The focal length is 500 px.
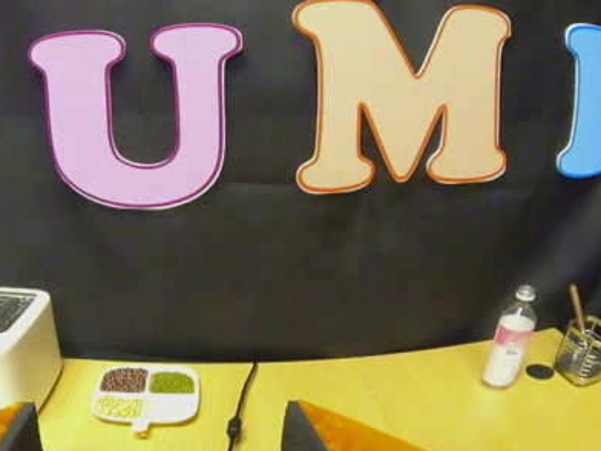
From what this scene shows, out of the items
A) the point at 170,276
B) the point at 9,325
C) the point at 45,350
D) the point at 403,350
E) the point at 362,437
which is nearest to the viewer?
the point at 362,437

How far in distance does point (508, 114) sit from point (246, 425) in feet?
2.103

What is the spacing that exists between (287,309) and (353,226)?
0.584 feet

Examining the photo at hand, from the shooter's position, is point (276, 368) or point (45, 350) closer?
point (45, 350)

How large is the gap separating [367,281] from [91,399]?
0.460 m

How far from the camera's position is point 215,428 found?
24.04 inches

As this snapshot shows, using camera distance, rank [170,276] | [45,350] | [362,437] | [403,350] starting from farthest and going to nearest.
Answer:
[403,350] > [170,276] > [45,350] > [362,437]

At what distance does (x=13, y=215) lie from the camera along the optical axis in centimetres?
64.7

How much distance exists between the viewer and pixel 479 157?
71.3cm

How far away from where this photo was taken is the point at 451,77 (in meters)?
0.672

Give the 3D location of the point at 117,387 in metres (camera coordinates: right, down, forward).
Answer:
(-0.254, 0.278, 0.652)

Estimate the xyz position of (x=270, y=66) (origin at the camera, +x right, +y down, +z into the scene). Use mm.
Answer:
(-33, -243, 635)

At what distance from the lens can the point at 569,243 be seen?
816 millimetres

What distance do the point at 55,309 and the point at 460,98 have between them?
726mm

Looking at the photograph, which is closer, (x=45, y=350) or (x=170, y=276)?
(x=45, y=350)

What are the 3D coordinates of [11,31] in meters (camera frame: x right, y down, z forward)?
(-0.403, -0.321, 0.563)

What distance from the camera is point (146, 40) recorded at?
60.0 centimetres

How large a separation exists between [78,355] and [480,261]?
0.690m

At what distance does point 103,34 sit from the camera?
0.587 meters

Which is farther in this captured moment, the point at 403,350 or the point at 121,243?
the point at 403,350

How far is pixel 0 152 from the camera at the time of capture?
61.5 centimetres

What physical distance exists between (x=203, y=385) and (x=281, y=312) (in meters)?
0.177

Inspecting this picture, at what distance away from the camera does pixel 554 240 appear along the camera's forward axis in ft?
2.645
